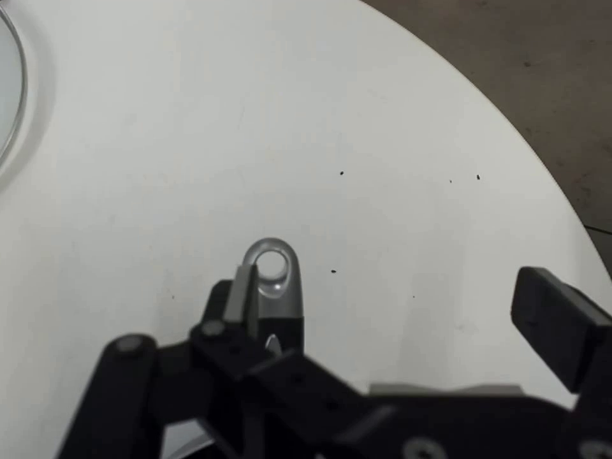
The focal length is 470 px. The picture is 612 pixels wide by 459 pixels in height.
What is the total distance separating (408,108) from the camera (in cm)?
40.7

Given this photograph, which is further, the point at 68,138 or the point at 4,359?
the point at 68,138

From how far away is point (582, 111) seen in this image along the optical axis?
1.285 m

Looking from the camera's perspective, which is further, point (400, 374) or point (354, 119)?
point (354, 119)

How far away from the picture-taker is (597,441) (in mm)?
77

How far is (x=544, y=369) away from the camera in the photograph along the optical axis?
13.97 inches

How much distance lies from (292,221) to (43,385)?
22.0 centimetres

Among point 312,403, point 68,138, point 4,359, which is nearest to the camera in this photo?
point 312,403

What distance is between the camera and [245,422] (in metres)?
0.100

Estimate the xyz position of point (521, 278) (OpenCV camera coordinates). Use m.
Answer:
(0.072, 0.017, 0.159)

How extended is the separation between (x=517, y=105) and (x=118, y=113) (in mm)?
1175

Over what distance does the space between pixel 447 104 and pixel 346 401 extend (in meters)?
0.370

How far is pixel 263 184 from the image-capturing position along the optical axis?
0.384 meters

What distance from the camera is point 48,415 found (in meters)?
0.330

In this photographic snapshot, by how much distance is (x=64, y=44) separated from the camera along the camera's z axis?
0.420m

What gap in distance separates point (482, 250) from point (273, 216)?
169 millimetres

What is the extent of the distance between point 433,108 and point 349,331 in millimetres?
204

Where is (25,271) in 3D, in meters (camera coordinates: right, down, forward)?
(-0.217, 0.033, 0.358)

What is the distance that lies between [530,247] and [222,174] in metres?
0.255

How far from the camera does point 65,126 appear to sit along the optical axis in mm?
394

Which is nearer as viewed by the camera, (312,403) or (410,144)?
(312,403)

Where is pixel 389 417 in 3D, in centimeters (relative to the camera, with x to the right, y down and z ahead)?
(1.4, 3.2, 8.1)

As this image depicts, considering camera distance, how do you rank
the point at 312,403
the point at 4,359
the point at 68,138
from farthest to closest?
the point at 68,138 > the point at 4,359 > the point at 312,403
